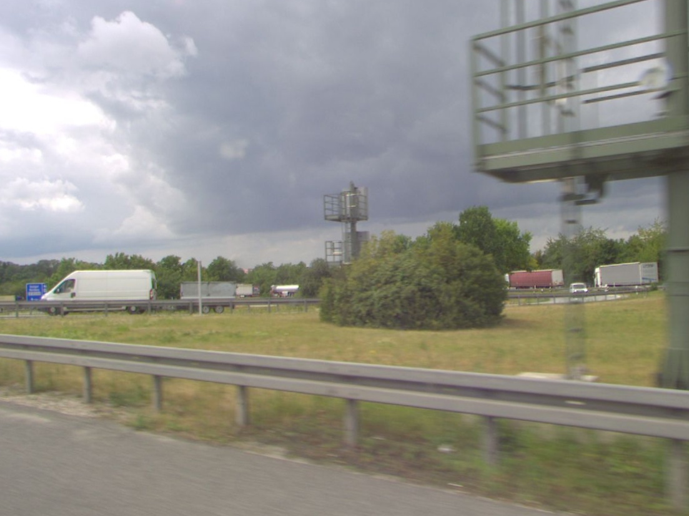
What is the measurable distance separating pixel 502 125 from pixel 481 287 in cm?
1624

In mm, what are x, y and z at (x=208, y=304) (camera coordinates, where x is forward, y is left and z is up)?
(35964, 7755, -2602)

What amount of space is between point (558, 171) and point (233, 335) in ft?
40.5

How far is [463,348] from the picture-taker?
14.0 meters

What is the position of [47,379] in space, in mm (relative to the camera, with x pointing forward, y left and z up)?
(9170, 4297, -1707)

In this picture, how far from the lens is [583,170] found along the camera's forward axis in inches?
232

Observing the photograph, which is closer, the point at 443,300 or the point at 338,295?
the point at 443,300

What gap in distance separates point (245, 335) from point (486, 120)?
1208cm

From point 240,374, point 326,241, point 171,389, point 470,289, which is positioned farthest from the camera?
point 326,241

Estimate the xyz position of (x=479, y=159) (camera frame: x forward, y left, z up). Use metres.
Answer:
(5.71, -1.27, 0.89)

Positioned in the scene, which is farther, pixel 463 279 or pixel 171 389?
pixel 463 279

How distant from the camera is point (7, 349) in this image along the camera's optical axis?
869 cm

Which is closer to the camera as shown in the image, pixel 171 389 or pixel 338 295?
pixel 171 389

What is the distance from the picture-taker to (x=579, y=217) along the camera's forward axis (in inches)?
260

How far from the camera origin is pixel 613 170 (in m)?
5.73

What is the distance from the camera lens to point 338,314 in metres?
22.5

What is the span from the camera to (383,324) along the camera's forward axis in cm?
2141

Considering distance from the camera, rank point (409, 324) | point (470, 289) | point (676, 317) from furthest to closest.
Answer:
point (470, 289) > point (409, 324) > point (676, 317)

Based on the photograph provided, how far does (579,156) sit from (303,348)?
385 inches

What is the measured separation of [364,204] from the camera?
107 feet

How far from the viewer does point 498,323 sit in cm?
2345

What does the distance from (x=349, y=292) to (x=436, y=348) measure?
31.5ft

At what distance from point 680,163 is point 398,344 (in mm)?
10191
